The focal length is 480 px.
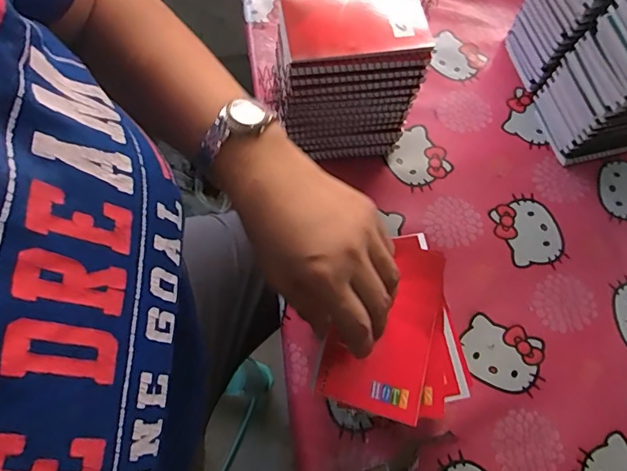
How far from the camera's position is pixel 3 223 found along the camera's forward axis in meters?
0.188

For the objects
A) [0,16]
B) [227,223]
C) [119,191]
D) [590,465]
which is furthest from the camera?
[227,223]

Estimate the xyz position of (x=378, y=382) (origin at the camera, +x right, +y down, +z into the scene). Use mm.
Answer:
(45, 103, 333)

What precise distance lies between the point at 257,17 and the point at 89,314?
0.532 m

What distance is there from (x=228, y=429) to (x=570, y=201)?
86.3 cm

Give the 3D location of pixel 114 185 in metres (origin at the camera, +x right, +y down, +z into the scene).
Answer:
(-0.098, -0.025, 0.235)

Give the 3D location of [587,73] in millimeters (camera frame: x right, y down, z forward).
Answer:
(290, -172, 503)

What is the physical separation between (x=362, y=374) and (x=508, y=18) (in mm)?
560

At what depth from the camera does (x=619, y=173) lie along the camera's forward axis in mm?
568

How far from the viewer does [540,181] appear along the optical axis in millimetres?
558

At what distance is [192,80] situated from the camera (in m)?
0.321

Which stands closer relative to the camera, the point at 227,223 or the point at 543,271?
the point at 543,271

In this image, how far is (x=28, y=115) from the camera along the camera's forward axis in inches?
8.05

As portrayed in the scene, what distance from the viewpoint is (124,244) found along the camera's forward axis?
234 mm

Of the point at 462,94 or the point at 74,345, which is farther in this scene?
the point at 462,94

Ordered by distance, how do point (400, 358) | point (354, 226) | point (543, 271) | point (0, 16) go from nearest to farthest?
point (0, 16)
point (354, 226)
point (400, 358)
point (543, 271)

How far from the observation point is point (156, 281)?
0.821 ft

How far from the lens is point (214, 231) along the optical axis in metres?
0.599

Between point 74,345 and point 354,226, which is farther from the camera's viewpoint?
point 354,226

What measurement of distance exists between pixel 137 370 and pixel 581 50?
53.0 cm

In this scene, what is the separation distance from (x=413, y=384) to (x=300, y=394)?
155 millimetres

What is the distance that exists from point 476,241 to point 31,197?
44.6cm

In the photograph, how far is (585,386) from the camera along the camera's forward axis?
0.473 meters
